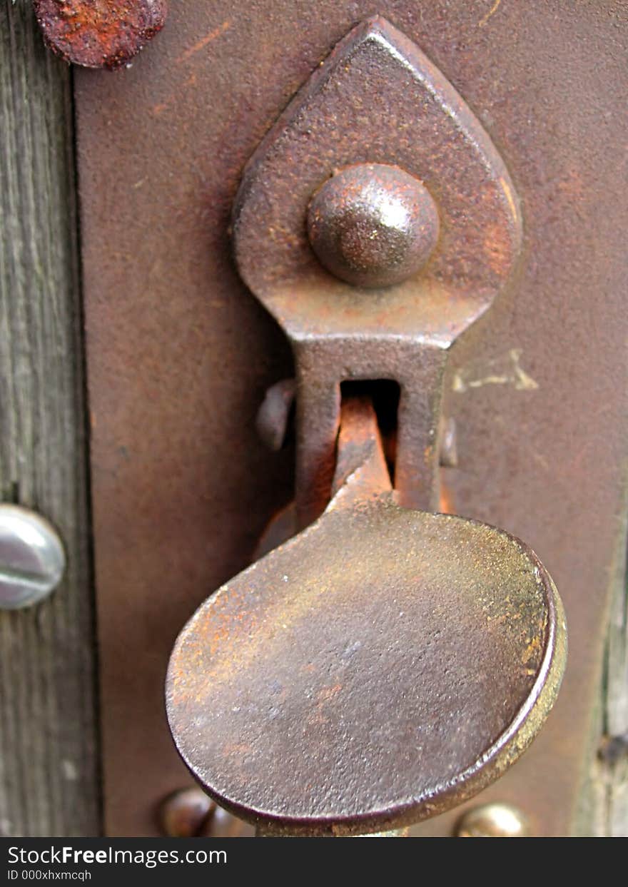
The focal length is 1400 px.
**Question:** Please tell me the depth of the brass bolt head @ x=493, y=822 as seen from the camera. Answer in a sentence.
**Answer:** The range from the camera to the brass bolt head @ x=493, y=822 is 24.2 centimetres.

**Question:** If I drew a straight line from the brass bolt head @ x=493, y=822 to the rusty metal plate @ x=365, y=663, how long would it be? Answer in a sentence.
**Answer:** The estimated distance from the rusty metal plate @ x=365, y=663 to the brass bolt head @ x=493, y=822 is 8.2 centimetres.

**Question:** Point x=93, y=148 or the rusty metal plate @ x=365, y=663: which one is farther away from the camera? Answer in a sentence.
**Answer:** Looking at point x=93, y=148 and the rusty metal plate @ x=365, y=663, the one further back is point x=93, y=148.

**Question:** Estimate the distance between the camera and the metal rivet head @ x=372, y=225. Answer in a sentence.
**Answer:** The scene depth at the metal rivet head @ x=372, y=225 is 19.1 centimetres.

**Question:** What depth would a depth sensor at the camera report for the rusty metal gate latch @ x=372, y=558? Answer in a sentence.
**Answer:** The scene depth at the rusty metal gate latch @ x=372, y=558 is 18.4 centimetres.

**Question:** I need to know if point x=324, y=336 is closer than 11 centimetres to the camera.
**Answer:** No

